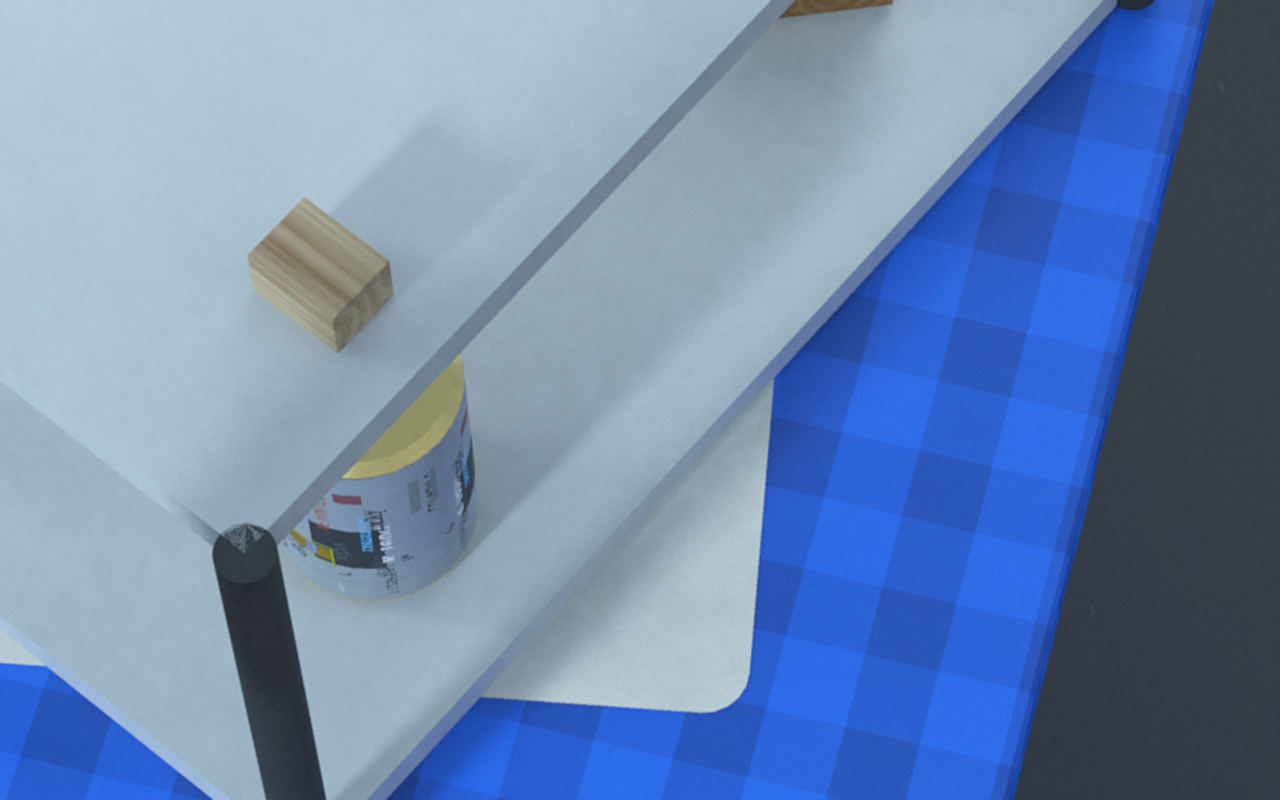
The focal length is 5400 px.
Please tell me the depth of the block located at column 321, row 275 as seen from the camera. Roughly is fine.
1.7 metres
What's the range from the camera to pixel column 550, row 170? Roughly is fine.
1.7 metres
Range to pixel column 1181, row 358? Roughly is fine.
2.9 metres
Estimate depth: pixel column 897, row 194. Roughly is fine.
2.0 metres
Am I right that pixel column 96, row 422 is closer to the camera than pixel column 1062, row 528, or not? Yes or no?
yes
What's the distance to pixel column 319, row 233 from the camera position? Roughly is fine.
1.7 metres
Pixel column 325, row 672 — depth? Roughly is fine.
1.9 metres
